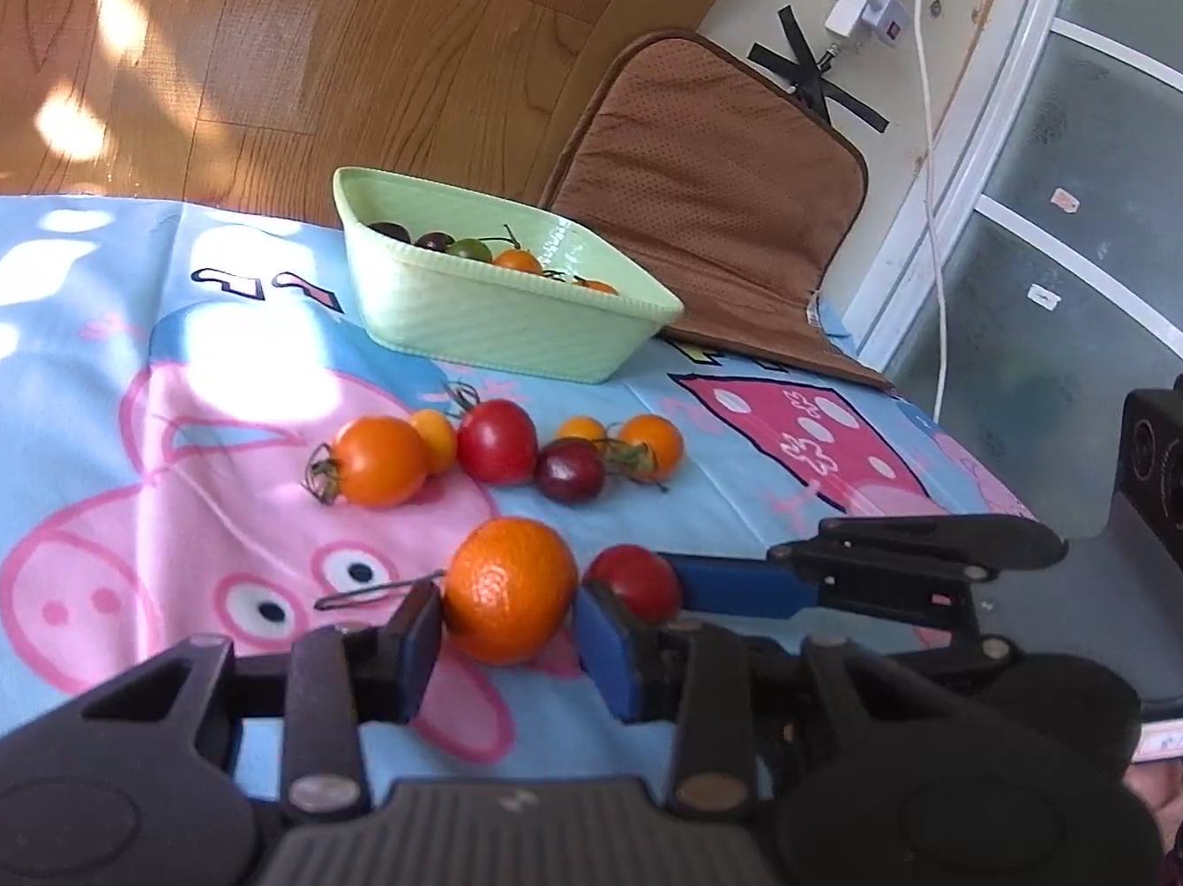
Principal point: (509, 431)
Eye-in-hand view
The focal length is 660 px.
> Find the mandarin in the camera frame (x right, y down, z forward) and report its coordinates in mm.
(-2, 32, 148)
